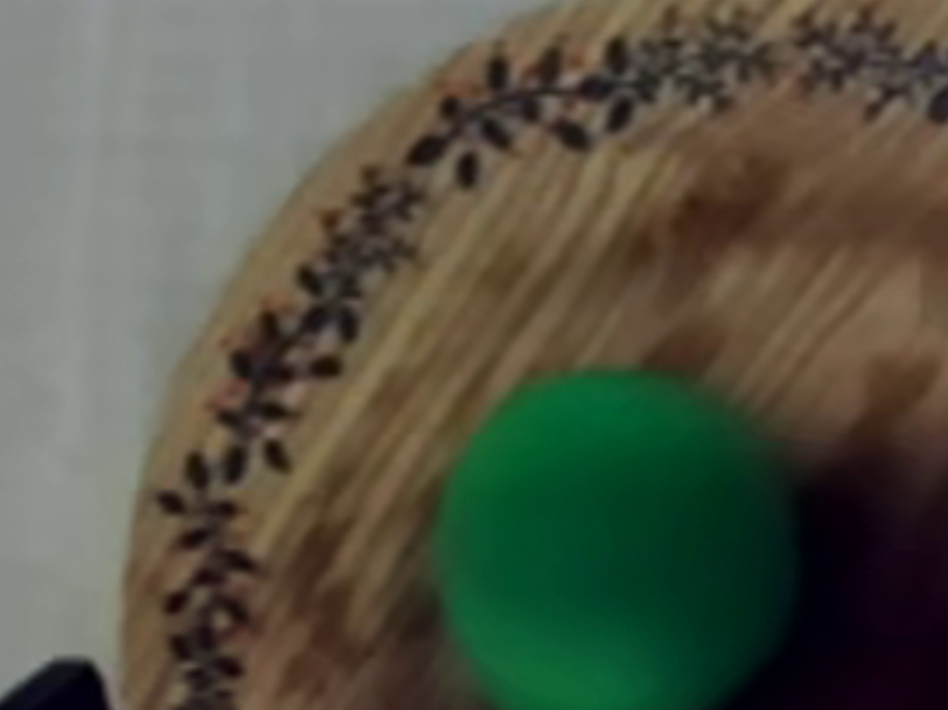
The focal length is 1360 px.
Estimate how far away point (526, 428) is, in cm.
23.8
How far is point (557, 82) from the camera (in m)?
0.28
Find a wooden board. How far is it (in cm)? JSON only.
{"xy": [865, 183], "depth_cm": 26.6}
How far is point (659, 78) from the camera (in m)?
0.28
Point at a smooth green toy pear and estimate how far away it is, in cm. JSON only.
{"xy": [613, 543], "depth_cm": 22.7}
